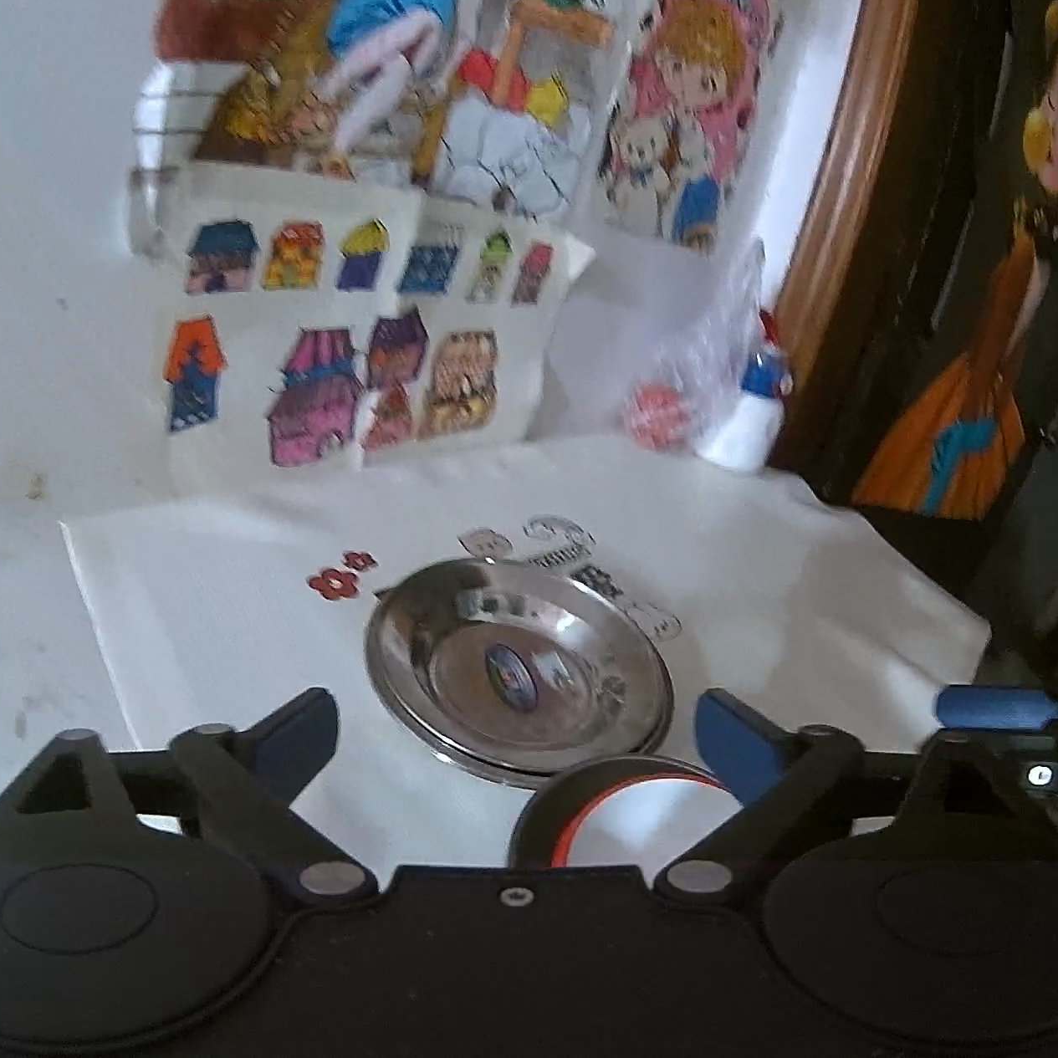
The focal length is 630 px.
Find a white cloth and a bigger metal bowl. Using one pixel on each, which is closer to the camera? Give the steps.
White cloth: at (800, 614), depth ≈ 48.7 cm
Bigger metal bowl: at (521, 674), depth ≈ 34.5 cm
Compare the depths: 34.5 < 48.7
Closer to the camera: bigger metal bowl
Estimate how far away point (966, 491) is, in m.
1.140
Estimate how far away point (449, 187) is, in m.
0.416
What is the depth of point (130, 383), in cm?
33.7
